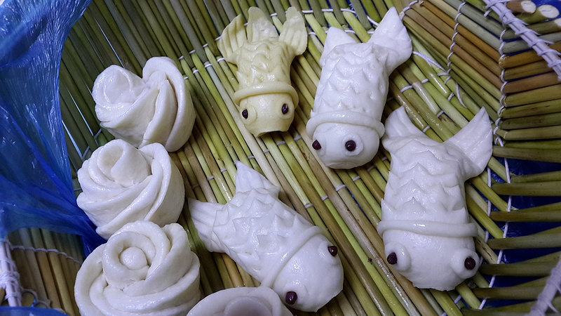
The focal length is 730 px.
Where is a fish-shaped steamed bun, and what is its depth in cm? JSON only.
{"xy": [355, 92], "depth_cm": 46.0}
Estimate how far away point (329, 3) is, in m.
0.542
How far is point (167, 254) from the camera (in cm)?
41.8
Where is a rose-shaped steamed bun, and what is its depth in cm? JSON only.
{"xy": [130, 186], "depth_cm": 45.6}
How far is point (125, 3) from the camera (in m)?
0.535
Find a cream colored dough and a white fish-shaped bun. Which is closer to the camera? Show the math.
Cream colored dough: at (264, 67), depth ≈ 49.4 cm
White fish-shaped bun: at (432, 201), depth ≈ 41.9 cm
Comparison: 41.9 < 49.4
Closer: white fish-shaped bun
